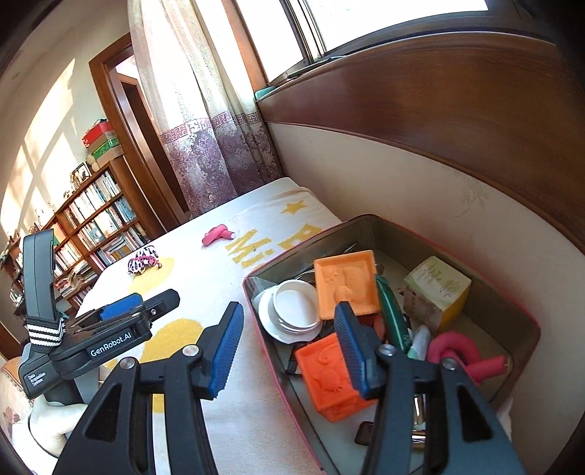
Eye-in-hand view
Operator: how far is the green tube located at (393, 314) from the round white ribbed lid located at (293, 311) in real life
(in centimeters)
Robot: 9.0 cm
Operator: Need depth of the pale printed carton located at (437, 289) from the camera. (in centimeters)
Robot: 15.5 cm
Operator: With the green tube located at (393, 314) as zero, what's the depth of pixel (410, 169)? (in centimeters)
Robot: 6.4 cm
